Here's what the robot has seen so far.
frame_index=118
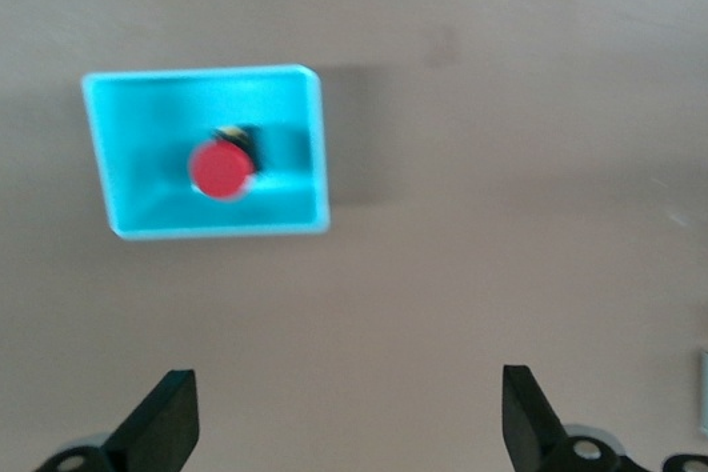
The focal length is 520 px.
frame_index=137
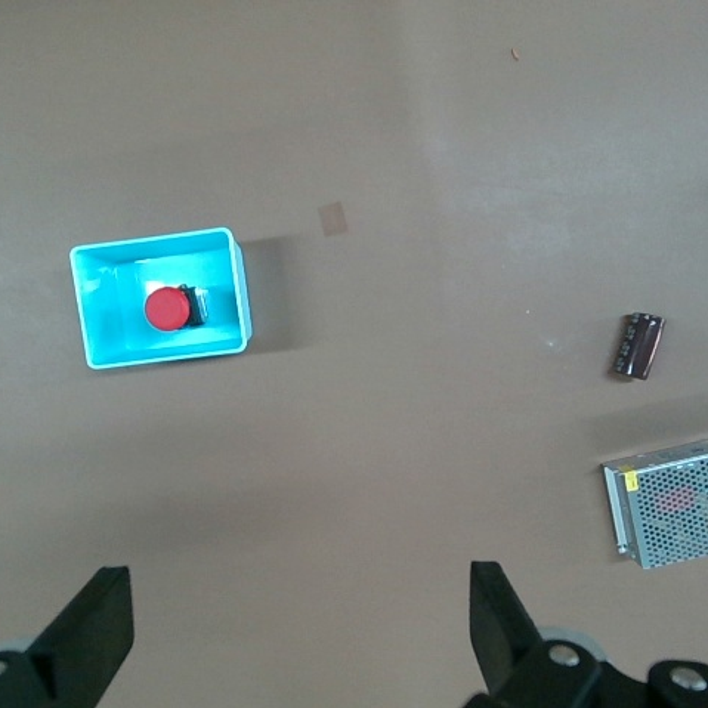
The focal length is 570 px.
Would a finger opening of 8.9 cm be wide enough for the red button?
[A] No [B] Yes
[B]
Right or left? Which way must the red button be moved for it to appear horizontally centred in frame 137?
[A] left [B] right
[B]
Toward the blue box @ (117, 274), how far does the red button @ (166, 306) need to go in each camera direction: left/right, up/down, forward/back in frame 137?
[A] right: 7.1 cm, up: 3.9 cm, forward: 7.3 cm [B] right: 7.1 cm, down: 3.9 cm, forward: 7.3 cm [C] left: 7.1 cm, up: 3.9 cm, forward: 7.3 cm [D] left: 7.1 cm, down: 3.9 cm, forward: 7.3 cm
[C]
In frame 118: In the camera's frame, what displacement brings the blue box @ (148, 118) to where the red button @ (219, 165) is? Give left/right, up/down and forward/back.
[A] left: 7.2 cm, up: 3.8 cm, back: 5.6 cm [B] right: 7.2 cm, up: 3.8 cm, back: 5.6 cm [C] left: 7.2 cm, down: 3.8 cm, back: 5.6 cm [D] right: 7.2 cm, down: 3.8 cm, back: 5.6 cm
[D]
